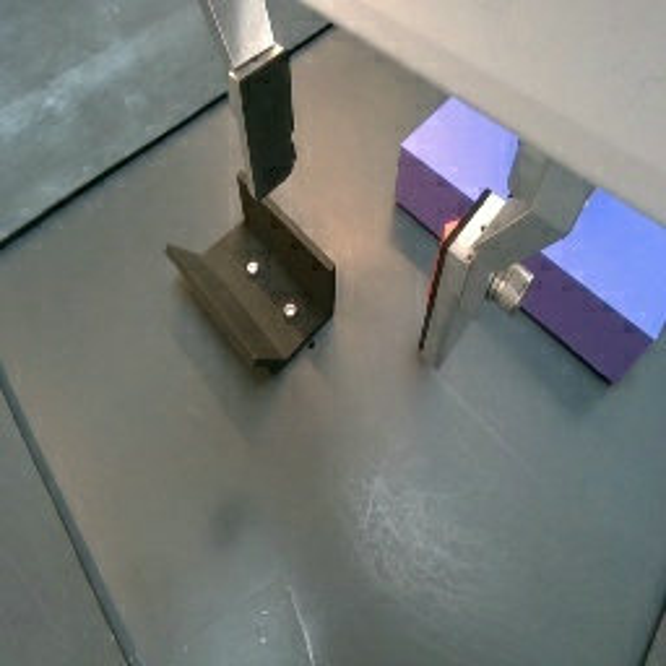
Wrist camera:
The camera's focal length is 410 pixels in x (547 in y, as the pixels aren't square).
Q: i need the depth for the fixture seen at [256, 290]
(in cm) Tell me briefly.
A: Depth: 36.1 cm.
Q: i need the depth for the point at [110, 573]
(in cm) Tell me briefly.
A: Depth: 26.9 cm.
Q: i need the depth for the point at [313, 206]
(in cm) Tell me briefly.
A: Depth: 41.4 cm.
Q: i need the depth for the point at [435, 591]
(in cm) Tell me briefly.
A: Depth: 26.3 cm.
Q: i need the depth for the point at [225, 365]
(in cm) Tell me briefly.
A: Depth: 33.6 cm.
Q: i need the depth for the point at [266, 355]
(in cm) Tell me briefly.
A: Depth: 31.2 cm.
Q: Compute the depth of the point at [227, 318] in camera coordinates. (in cm) Tell me briefly.
A: 31.2 cm or so.
Q: Does the point at [131, 214] sit beyond the 30 cm mark from the camera? Write 1 for yes and 0 for no.
A: 1
